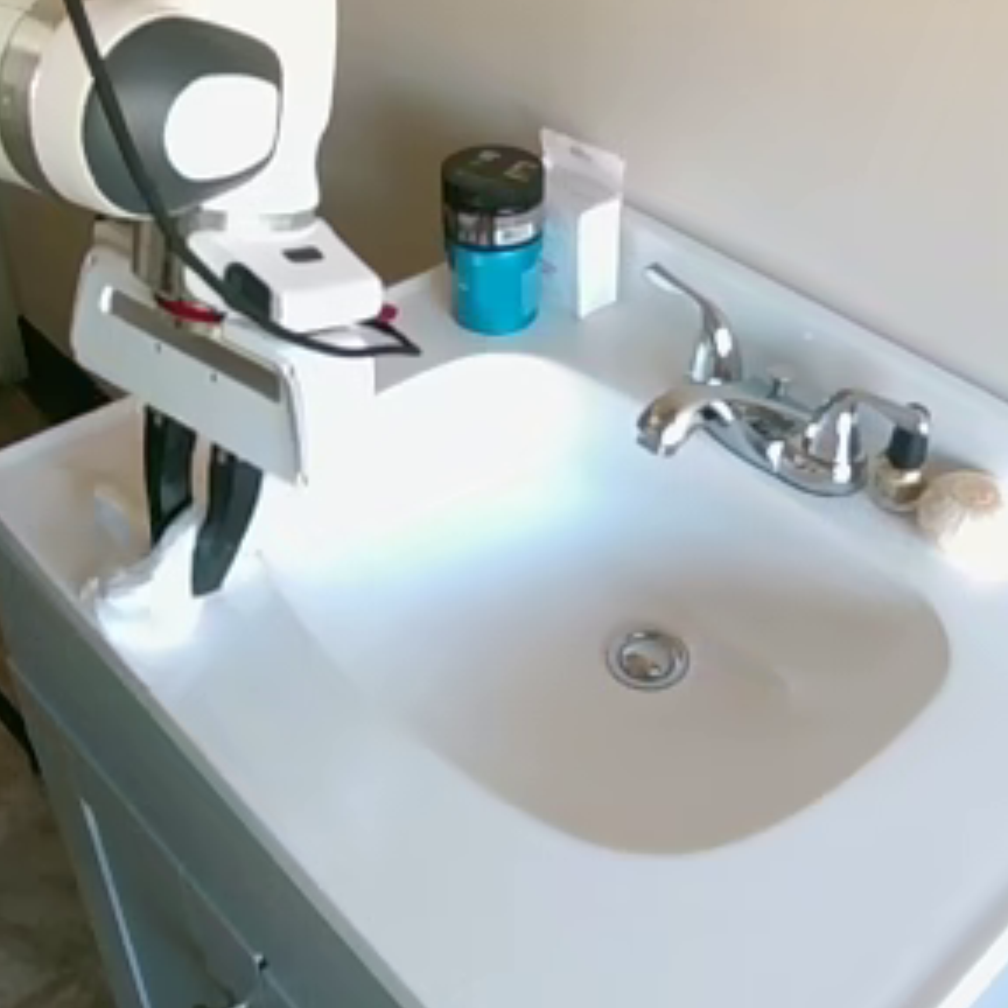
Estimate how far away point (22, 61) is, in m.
0.548
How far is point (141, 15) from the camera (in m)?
0.551
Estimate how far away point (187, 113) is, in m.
0.561
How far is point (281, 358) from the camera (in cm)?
64.2
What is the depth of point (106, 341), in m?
0.740
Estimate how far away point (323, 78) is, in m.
0.656
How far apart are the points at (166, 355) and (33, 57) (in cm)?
20.1
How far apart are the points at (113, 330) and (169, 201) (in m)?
0.186
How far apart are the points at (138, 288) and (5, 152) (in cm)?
15.8
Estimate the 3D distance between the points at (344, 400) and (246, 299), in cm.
6.6
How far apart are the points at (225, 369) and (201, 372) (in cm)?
1.9
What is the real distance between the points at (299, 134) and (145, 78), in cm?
11.5
